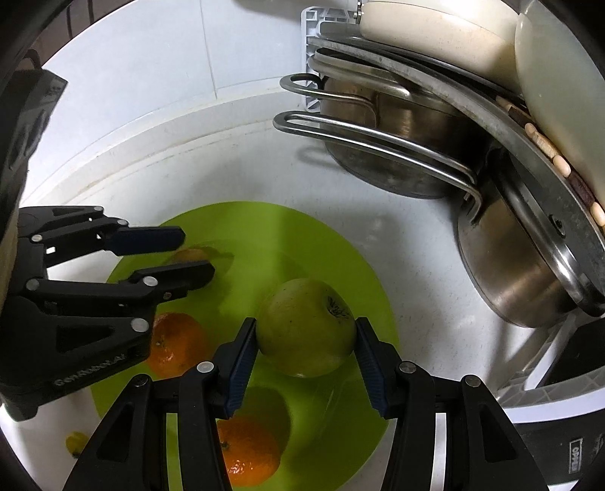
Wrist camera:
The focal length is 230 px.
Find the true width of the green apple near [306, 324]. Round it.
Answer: About 0.04 m
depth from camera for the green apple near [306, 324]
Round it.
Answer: About 0.09 m
